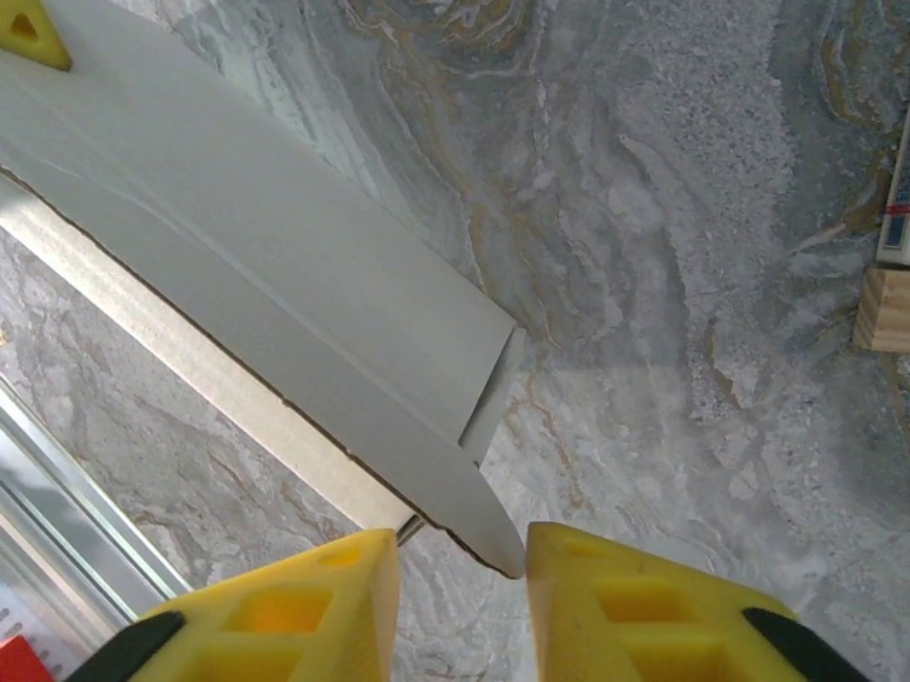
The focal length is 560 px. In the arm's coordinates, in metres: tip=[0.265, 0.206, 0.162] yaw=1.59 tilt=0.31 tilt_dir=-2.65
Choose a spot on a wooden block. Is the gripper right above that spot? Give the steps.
Wooden block: pixel (883, 318)
Where the gripper would land: (510, 370)
Offset right in the picture ≈ 0.134 m
Offset up in the picture ≈ 0.023 m
Picture right, in the arm's axes = (cos(yaw), sin(yaw)) = (cos(1.59), sin(1.59)) = (-0.019, 1.000)
Picture up, in the arm's axes = (-sin(yaw), cos(yaw)) = (-1.000, -0.019)
Move = offset right × picture right + offset up × picture up = 0.134 × (-0.019, 1.000) + 0.023 × (-1.000, -0.019) = (-0.026, 0.134) m
Goal = tip + move = (0.265, 0.206) + (-0.026, 0.134) = (0.239, 0.340) m
Length of the move = √((-0.026)² + 0.134²) = 0.136 m
Lined up (within 0.02 m)? 0.136 ≥ 0.02, so no
